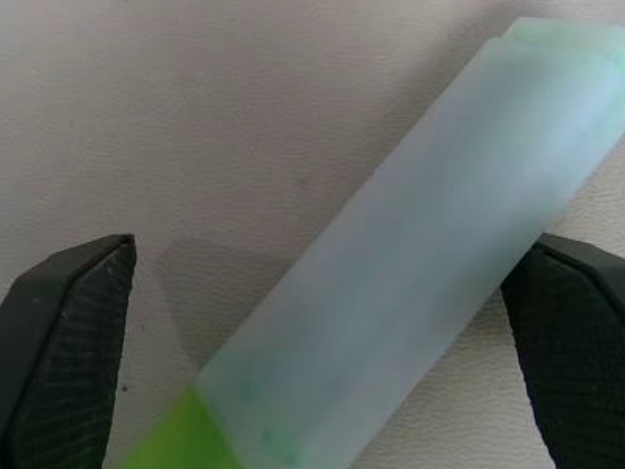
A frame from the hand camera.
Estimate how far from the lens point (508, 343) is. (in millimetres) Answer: ~101 mm
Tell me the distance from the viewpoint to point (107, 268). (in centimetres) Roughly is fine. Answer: ~9 cm
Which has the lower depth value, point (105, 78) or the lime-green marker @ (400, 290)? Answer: The lime-green marker @ (400, 290)
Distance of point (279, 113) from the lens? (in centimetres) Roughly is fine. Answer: ~11 cm
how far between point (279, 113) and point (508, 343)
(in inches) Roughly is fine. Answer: ~2 in
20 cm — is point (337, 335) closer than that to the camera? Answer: Yes
